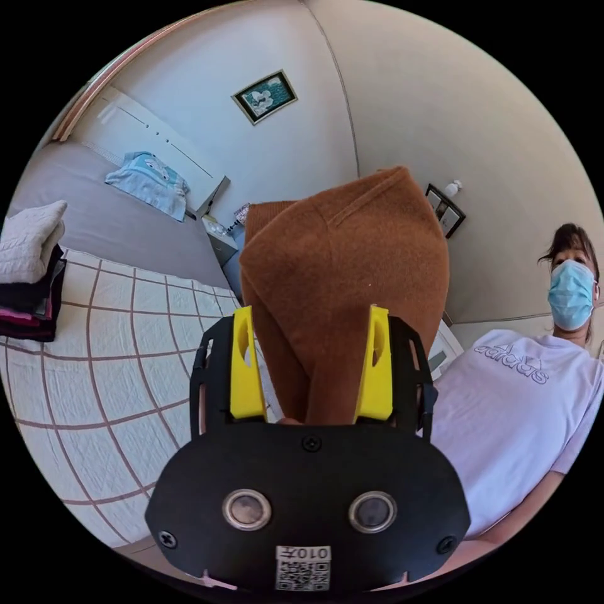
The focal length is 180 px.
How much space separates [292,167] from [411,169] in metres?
1.800

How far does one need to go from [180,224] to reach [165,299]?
1007 millimetres

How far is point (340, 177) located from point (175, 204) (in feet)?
9.818

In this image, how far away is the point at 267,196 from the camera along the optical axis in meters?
2.420

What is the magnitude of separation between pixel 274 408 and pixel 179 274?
973 millimetres

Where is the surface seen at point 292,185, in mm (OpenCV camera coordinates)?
(-182, -2014, 2509)

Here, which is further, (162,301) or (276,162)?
(276,162)

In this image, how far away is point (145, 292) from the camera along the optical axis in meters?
0.629

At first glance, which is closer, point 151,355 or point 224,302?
point 151,355

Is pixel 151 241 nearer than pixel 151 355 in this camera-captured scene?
No

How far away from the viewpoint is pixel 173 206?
3.931 feet

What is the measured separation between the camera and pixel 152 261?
771 millimetres

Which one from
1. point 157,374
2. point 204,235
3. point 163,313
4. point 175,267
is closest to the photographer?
point 157,374

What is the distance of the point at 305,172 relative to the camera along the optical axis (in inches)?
94.90

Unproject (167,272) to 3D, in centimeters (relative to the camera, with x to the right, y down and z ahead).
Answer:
(-79.5, -20.5, 84.1)

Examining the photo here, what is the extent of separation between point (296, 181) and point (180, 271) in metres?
2.479

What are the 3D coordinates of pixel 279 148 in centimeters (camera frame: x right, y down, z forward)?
(-33.3, -218.0, 183.0)

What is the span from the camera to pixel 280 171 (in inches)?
85.33

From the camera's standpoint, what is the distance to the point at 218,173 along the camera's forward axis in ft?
5.383

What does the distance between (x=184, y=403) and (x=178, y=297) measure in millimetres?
570

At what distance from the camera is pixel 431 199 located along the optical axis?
1.891 meters

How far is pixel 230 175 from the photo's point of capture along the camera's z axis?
1780mm

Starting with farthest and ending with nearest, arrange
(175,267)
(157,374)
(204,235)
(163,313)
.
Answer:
(204,235) > (175,267) > (163,313) > (157,374)
